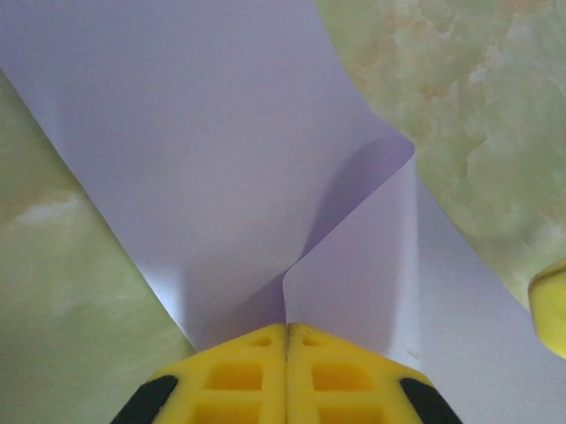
Q: does the surface at x=378, y=273 exceed 4.8 cm in distance from the camera
Yes or no?
A: yes
Q: does the surface at x=538, y=147 exceed 8.8 cm in distance from the camera
Yes or no?
A: yes
Q: does the surface at x=75, y=274 exceed 20 cm in distance from the camera
Yes or no?
A: no
Q: does the surface at x=505, y=114 exceed 8 cm in distance from the camera
Yes or no?
A: yes
Q: does the surface at x=482, y=154 exceed 9 cm in distance from the camera
Yes or no?
A: yes
Q: does the surface at x=389, y=321 exceed 6 cm in distance from the camera
Yes or no?
A: yes
Q: What's the distance from my viewpoint to the surface at x=78, y=184 in centimetres?
A: approximately 8.7 cm
Q: Now find how far the surface at x=538, y=147 is from the surface at x=378, y=273. Measure in centimetres.
A: approximately 12.0 cm
